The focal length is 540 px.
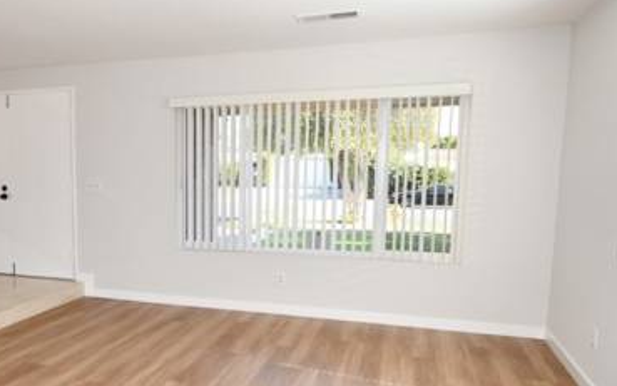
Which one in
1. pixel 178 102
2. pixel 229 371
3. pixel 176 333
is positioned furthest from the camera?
pixel 178 102

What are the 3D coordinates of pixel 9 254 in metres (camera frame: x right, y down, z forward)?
(-3.52, 0.71, 5.76)

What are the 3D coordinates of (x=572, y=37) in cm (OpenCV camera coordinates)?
(188, -114, 494)

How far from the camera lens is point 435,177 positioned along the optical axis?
5.12 m

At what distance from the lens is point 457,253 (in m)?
5.10

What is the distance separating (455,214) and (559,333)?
1.18 m

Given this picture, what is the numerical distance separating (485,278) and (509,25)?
6.62 feet

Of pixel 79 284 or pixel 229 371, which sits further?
pixel 79 284

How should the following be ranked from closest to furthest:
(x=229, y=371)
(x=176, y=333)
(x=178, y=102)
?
(x=229, y=371), (x=176, y=333), (x=178, y=102)

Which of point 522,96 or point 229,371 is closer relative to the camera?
point 229,371

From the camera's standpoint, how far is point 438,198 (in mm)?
5124

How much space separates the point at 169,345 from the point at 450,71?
10.6 ft

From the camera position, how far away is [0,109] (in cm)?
567

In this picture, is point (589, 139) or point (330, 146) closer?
point (589, 139)

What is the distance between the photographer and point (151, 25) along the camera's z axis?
165 inches

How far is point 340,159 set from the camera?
17.0ft

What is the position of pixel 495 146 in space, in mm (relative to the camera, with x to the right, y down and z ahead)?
(1425, -351, 5050)

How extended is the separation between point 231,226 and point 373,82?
1.82 metres

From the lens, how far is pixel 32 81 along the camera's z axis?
5600 millimetres

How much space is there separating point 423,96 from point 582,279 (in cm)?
187

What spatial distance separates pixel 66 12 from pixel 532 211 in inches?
156

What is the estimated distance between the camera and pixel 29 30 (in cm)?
407

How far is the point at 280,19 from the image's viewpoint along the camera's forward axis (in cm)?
424
